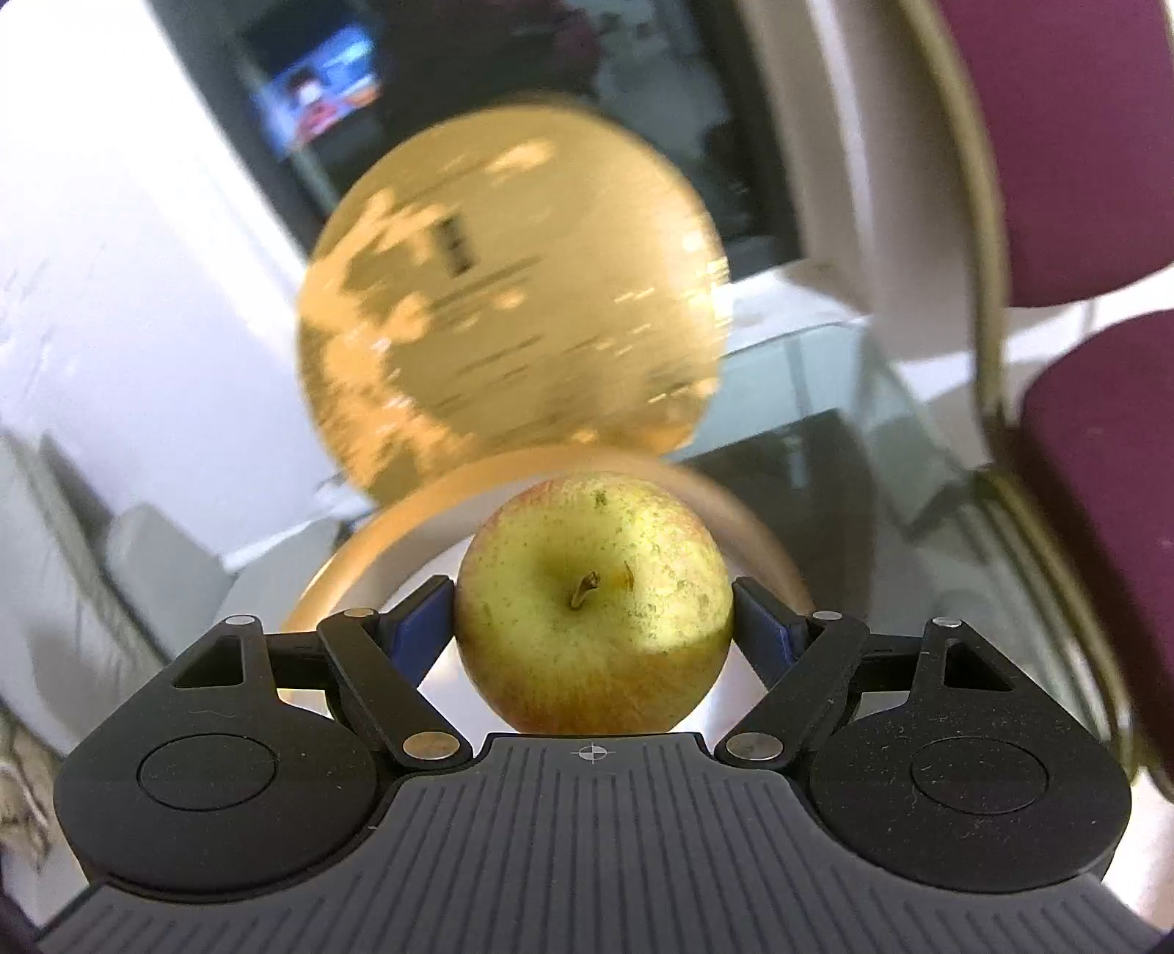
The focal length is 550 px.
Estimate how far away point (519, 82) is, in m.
0.404
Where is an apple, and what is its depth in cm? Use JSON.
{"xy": [593, 621], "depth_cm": 10.5}
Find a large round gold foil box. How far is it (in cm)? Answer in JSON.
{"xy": [515, 282], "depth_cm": 39.4}
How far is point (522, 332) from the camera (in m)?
0.400
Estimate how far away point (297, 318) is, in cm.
43.4
